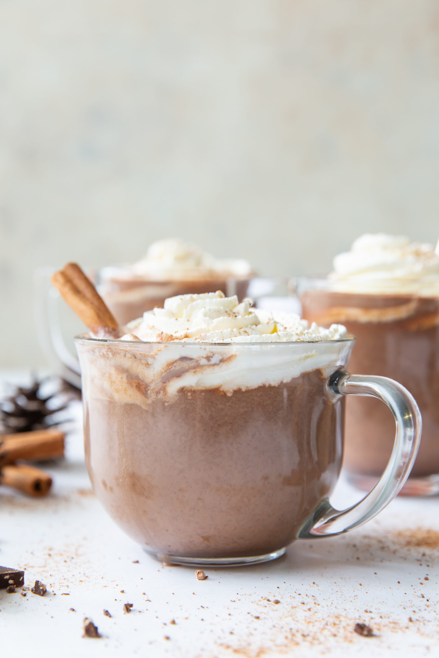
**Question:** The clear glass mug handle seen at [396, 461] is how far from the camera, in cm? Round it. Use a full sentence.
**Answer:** The clear glass mug handle seen at [396, 461] has a depth from the camera of 36 centimeters.

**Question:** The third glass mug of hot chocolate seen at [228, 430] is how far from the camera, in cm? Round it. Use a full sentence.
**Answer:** The third glass mug of hot chocolate seen at [228, 430] has a depth from the camera of 36 centimeters.

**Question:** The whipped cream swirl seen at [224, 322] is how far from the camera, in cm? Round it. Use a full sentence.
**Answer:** The whipped cream swirl seen at [224, 322] has a depth from the camera of 37 centimeters.

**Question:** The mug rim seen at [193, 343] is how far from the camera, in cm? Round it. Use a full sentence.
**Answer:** The mug rim seen at [193, 343] has a depth from the camera of 35 centimeters.

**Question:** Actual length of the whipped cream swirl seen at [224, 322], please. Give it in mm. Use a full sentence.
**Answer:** Judging from the image, the whipped cream swirl seen at [224, 322] is about 79 millimeters long.

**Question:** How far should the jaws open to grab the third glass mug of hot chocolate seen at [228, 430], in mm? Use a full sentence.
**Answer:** The width of the third glass mug of hot chocolate seen at [228, 430] is 118 millimeters.

